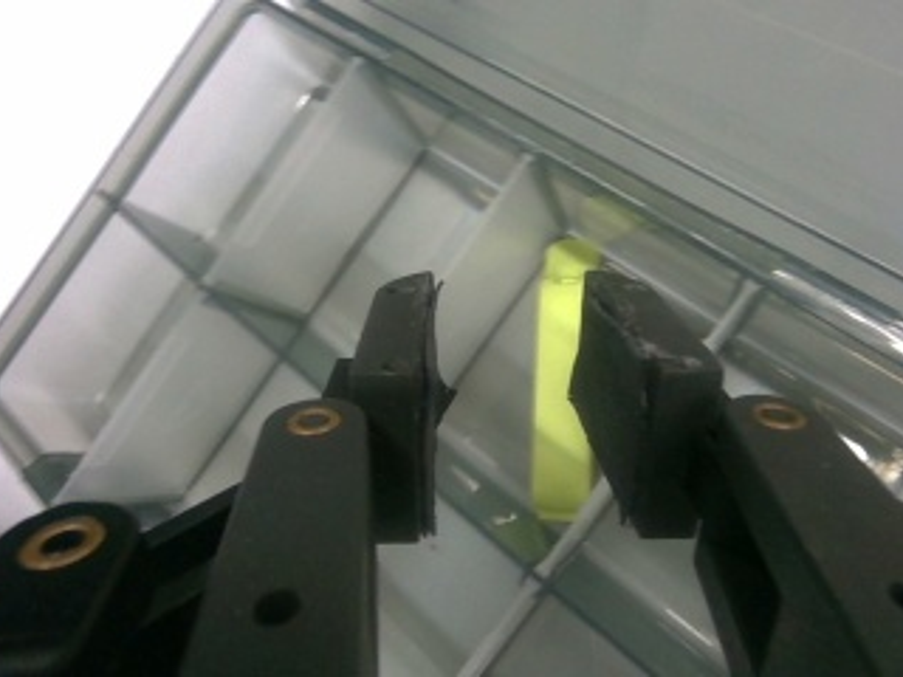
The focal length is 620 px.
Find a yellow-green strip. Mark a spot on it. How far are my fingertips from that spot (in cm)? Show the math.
Where the fingertips would meet: pixel (513, 374), depth ≈ 11.2 cm
Yellow-green strip: pixel (560, 385), depth ≈ 13.8 cm
Ahead = object depth − fingertip depth = 13.8 − 11.2 = 2.6 cm
Right of the fingertips ≈ 1.3 cm
Down from the fingertips ≈ 0.4 cm
Straight-line distance = √(ahead² + right² + down²) = √(2.6² + 1.3² + 0.4²) = 2.9 cm
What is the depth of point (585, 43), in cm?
16.7
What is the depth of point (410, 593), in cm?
15.5
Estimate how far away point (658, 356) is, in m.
0.078
